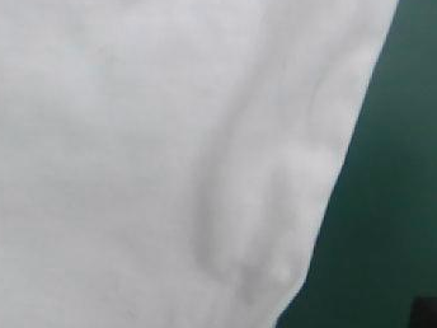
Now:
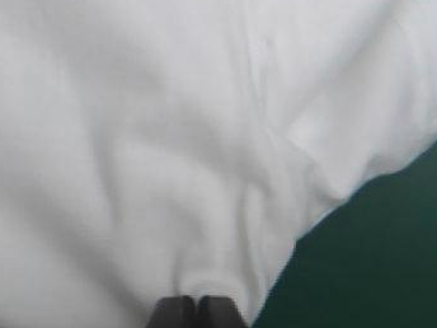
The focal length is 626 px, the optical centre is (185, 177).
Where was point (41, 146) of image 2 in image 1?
out of view
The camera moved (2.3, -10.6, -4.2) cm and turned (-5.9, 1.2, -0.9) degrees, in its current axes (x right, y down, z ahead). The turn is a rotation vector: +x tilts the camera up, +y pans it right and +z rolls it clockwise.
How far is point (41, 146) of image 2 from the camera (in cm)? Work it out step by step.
Match in image 1: out of view, so can't triangulate
Depth by eye ≈ 16.4 cm
